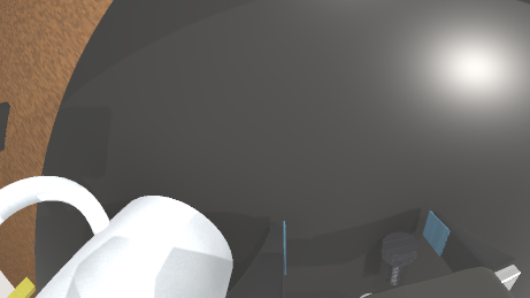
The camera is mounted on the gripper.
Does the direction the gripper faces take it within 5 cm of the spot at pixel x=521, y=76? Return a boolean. False
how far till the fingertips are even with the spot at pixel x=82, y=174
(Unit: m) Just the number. 0.007
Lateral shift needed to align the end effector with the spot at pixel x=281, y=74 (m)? left 0.039
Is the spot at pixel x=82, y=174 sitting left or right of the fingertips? left
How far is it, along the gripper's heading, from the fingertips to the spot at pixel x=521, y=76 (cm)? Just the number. 0.7
